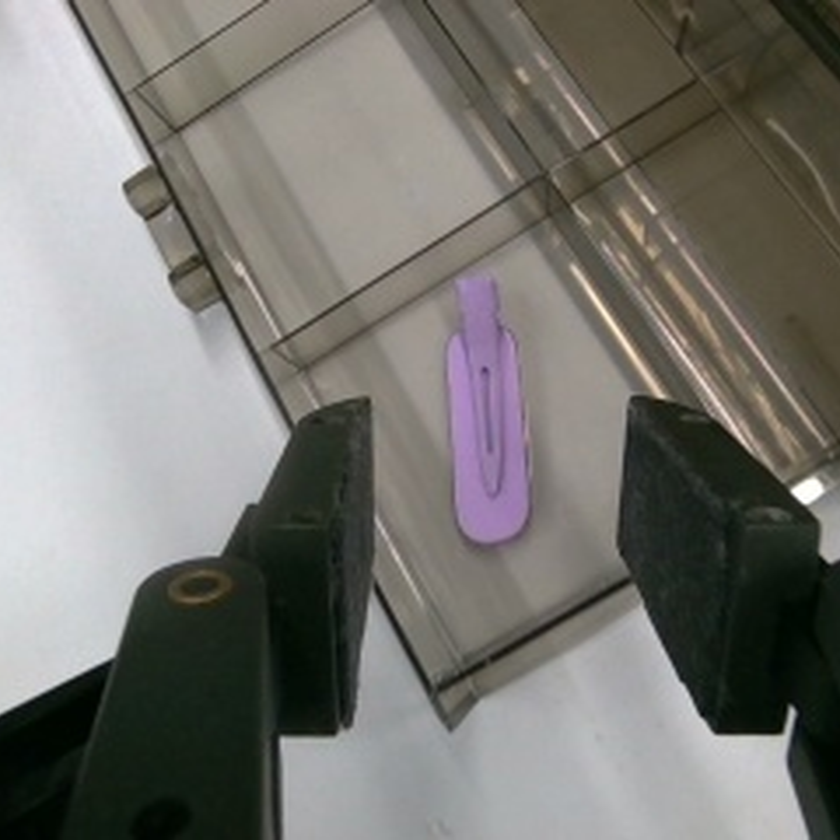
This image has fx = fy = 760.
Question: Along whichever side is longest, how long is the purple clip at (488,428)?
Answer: 5.4 cm

